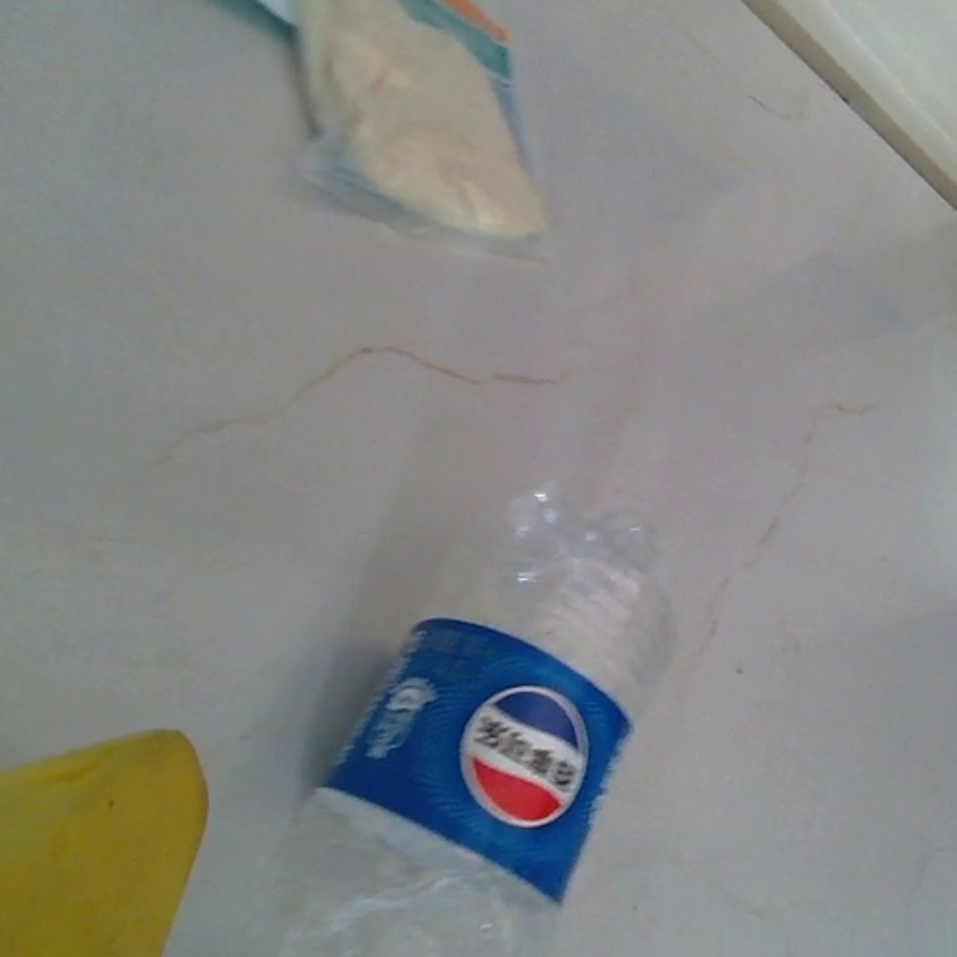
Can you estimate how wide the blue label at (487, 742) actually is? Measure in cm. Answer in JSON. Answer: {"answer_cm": 5.0}
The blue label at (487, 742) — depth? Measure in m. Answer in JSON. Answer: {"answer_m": 0.152}
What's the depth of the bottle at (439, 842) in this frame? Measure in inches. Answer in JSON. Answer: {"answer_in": 5.6}
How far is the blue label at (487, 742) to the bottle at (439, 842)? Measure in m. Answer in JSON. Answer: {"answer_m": 0.020}
